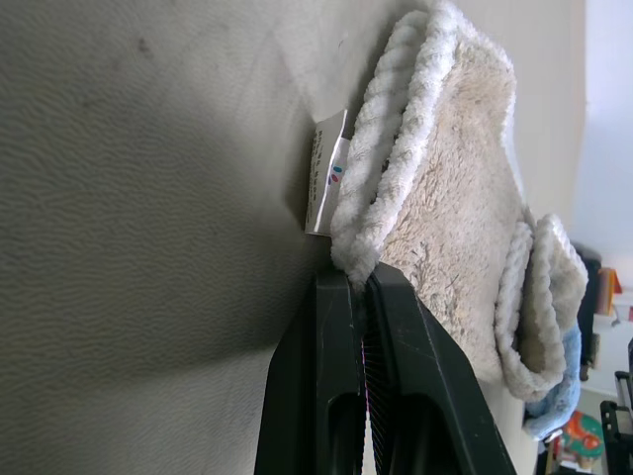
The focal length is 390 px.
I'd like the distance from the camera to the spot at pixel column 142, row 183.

Approx. 60 mm

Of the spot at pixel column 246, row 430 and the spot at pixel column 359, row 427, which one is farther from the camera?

The spot at pixel column 246, row 430

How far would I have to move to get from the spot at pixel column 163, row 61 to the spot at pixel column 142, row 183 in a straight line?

Approx. 19 mm

